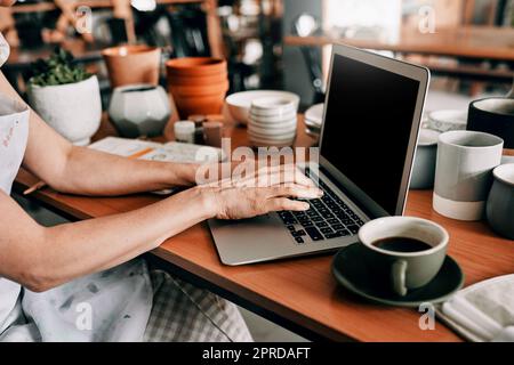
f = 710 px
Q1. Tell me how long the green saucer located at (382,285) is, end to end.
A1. 5.6 in.

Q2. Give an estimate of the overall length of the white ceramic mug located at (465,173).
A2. 4.6 in.

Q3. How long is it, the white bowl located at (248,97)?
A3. 5.4 in.

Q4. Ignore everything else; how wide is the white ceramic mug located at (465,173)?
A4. 3.0 in.

